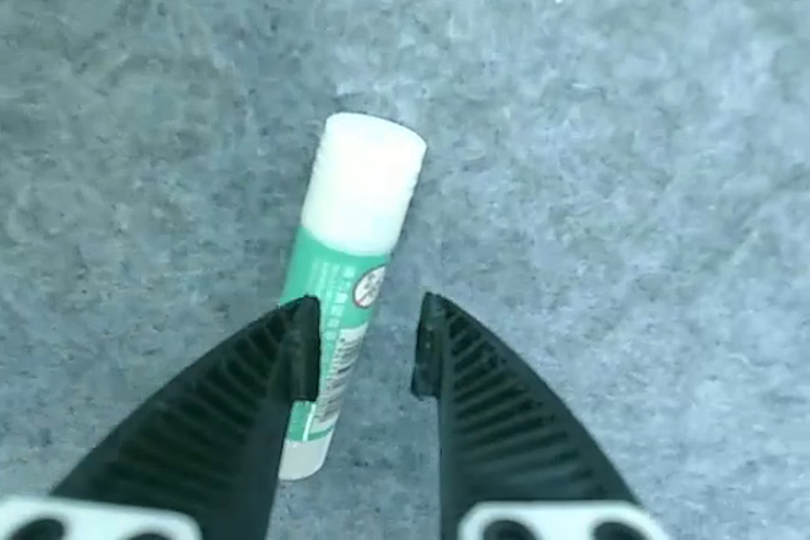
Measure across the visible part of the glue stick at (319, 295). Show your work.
Real span ≈ 1.9 cm
Opposite edges: (284, 285), (371, 310)
Span in pixels = √((371 − 284)² + (310 − 285)²) = 91 px
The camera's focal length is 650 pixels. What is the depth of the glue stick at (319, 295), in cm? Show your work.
Distance from the camera = focal length × real span ÷ span in pixels = 650 × 1.9 ÷ 91 = 13.6 cm
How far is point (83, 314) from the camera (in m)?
0.152
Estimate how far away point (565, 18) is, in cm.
12.4
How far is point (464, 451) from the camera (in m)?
0.087
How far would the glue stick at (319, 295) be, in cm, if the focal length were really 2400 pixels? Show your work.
Distance from the camera = focal length × real span ÷ span in pixels = 2400 × 1.9 ÷ 91 = 50.1 cm
